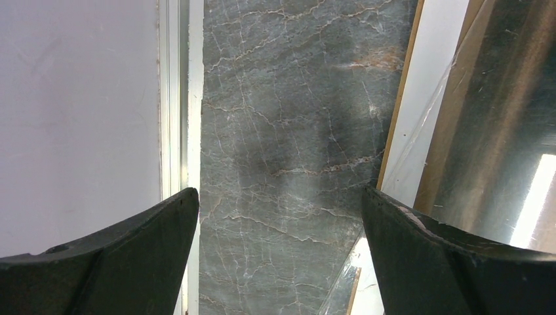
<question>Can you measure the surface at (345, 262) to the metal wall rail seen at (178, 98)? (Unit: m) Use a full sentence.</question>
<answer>Going straight from the surface at (345, 262) to the metal wall rail seen at (178, 98) covers 0.164 m.</answer>
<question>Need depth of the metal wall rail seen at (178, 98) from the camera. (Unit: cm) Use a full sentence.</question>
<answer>From where the picture was taken, the metal wall rail seen at (178, 98) is about 21.3 cm away.</answer>
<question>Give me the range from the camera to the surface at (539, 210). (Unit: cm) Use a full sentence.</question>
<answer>Along the camera's viewing axis, the surface at (539, 210) is 12.0 cm out.</answer>
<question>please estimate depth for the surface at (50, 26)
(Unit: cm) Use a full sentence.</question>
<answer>Seen from the camera, the surface at (50, 26) lies at a depth of 17.0 cm.</answer>
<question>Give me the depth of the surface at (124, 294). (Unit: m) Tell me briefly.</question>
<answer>The depth of the surface at (124, 294) is 0.078 m.</answer>
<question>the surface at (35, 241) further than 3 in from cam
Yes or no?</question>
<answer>yes</answer>
